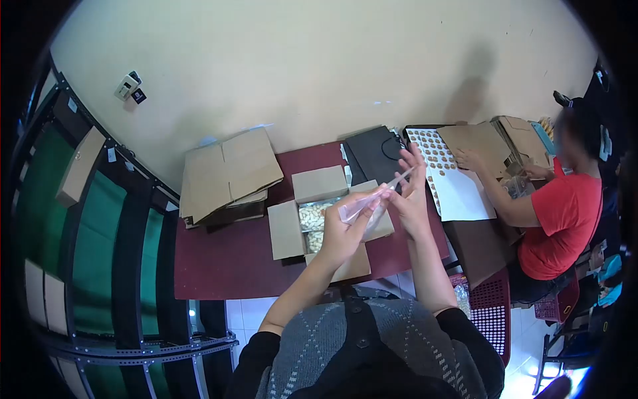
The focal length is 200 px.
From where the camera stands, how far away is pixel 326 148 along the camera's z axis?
967mm

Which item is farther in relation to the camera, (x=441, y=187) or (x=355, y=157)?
(x=355, y=157)

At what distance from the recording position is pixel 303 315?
30.2 cm

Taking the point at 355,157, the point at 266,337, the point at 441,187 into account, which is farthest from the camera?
the point at 355,157

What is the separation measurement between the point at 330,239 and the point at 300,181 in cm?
45.9

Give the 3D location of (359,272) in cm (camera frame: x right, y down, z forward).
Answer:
(10.9, 20.6, 57.4)

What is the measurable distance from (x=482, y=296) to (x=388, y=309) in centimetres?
86.6

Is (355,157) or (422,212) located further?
(355,157)

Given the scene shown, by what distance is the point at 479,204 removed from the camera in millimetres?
691

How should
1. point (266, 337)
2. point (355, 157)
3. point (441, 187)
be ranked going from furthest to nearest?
1. point (355, 157)
2. point (441, 187)
3. point (266, 337)

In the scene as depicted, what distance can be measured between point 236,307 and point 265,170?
1.214 metres

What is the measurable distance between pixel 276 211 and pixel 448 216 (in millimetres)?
658

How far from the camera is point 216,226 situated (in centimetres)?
82.1

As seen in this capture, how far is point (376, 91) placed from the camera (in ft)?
2.440

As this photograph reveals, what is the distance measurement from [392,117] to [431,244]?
740 mm

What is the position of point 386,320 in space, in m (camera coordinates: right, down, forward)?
(0.097, 0.179, 0.261)

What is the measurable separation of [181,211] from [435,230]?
1.019 m

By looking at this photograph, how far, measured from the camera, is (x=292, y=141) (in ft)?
2.958

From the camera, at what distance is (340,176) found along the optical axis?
2.427ft

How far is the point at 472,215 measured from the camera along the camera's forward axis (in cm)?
67.4

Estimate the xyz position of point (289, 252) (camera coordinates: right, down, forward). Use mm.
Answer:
(-109, 161, 642)

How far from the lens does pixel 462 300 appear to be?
791 millimetres
